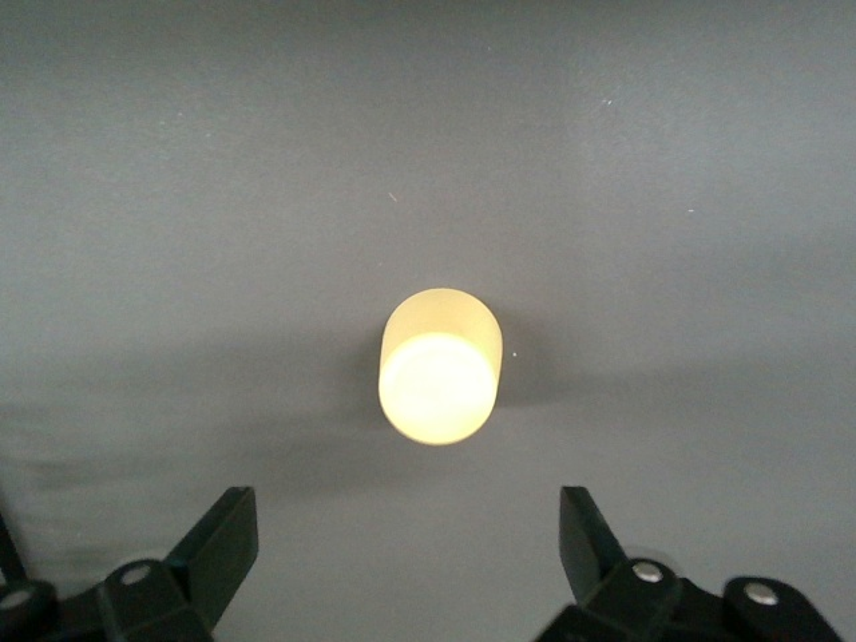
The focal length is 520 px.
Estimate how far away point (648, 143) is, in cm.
30.0
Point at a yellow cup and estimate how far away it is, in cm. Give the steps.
Location: (442, 351)
Endpoints: (380, 360), (500, 373)
Size in the image = √((500 - 380)² + (373 - 360)²) = 121 px
True size ≈ 6.0 cm
Depth = focal length × true size / size in the image = 520 × 6.0 / 121 = 25.8 cm
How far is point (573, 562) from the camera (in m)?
0.135
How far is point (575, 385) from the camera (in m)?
0.334
